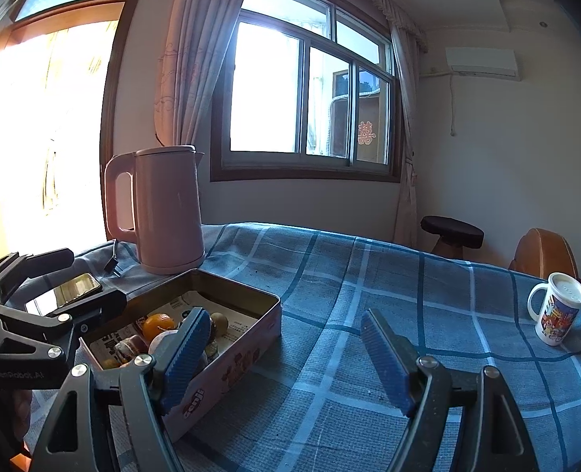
### The desk at 361,275 — depth?
A) 39 cm
B) 19 cm
C) 10 cm
D) 79 cm
A) 39 cm

### The spot at 466,158 — depth?
A) 100 cm
B) 183 cm
C) 333 cm
B) 183 cm

### The spot at 482,171 — depth?
A) 171 cm
B) 77 cm
C) 115 cm
A) 171 cm

